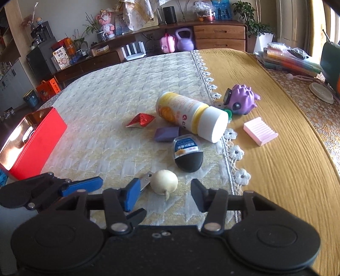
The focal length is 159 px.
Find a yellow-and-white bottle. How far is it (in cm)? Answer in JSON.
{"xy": [191, 116], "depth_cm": 20.2}
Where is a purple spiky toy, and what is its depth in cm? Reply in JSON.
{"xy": [242, 102], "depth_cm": 21.2}
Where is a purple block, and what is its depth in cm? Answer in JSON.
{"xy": [167, 134], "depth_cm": 22.3}
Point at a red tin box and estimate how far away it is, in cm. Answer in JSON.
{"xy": [32, 140], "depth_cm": 22.9}
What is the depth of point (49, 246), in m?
0.036
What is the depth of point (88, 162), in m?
0.238
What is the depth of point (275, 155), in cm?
18.0
